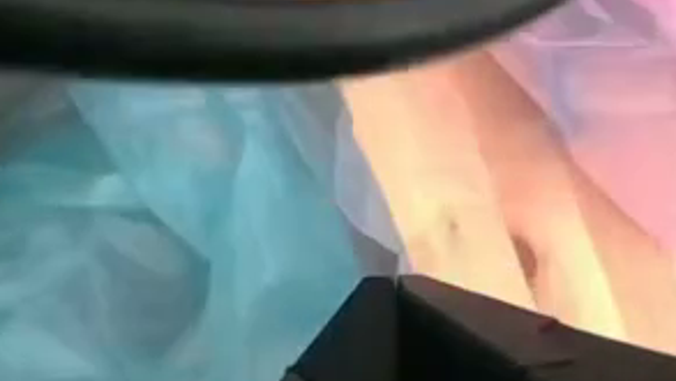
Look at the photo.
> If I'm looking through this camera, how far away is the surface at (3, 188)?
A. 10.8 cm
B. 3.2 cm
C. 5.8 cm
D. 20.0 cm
D. 20.0 cm
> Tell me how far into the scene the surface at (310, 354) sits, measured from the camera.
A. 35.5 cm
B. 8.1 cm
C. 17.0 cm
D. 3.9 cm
B. 8.1 cm
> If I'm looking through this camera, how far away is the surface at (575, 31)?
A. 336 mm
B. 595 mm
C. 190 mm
A. 336 mm
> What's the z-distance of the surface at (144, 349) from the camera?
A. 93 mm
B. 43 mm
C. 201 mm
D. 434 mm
C. 201 mm
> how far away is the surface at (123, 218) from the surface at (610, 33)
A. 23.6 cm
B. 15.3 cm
A. 23.6 cm
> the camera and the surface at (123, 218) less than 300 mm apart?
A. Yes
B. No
A. Yes
